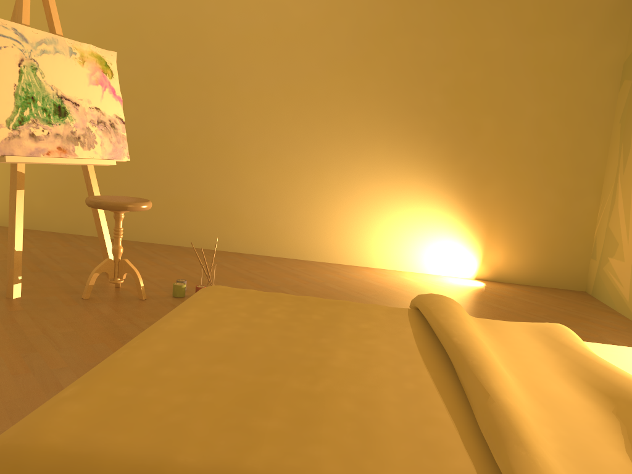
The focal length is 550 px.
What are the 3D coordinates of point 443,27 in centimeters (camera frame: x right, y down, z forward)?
(100, -165, 430)

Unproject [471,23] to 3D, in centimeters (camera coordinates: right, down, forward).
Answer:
(122, -167, 428)

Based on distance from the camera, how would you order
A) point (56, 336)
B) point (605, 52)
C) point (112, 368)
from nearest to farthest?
point (112, 368) < point (56, 336) < point (605, 52)

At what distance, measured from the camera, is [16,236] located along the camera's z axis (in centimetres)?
291

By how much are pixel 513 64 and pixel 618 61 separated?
2.54 feet

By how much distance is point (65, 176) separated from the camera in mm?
4816

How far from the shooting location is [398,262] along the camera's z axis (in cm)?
460

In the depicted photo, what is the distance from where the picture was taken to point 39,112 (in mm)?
3021

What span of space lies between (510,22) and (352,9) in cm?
123

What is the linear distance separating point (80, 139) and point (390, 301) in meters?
2.16

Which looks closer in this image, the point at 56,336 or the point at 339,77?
the point at 56,336

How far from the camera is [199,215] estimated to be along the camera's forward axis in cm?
473

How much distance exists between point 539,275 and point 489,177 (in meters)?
0.91

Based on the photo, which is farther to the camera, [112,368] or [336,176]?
[336,176]

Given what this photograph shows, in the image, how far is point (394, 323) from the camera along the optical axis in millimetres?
1603

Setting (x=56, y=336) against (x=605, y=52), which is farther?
(x=605, y=52)

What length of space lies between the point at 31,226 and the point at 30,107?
2.27 metres

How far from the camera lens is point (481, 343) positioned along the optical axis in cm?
129

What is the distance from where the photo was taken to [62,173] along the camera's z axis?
4.81 metres

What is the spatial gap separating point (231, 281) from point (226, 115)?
160 cm

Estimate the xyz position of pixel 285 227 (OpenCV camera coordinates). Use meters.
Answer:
(-0.26, -0.08, 4.66)

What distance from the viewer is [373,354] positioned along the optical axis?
51.8 inches

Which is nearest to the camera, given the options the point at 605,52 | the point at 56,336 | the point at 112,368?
the point at 112,368
